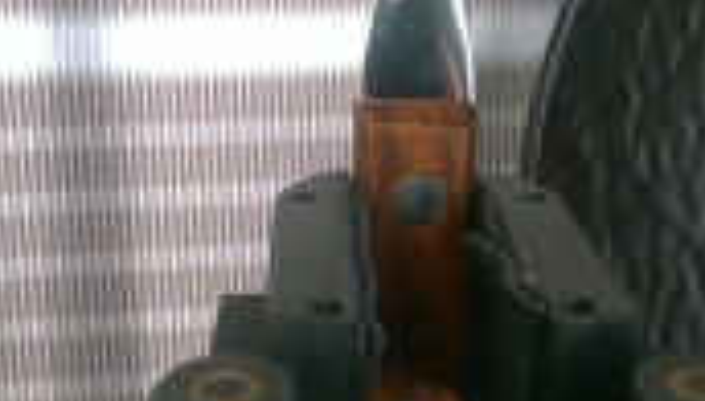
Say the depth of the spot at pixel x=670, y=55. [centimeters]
18.7 cm

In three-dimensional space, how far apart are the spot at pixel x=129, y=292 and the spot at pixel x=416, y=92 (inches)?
4.3 in

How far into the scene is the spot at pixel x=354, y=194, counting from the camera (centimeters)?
9.3 cm

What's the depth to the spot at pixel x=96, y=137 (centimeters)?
17.8 cm

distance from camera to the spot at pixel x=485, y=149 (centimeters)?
19.6 cm

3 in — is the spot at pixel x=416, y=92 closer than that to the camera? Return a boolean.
false

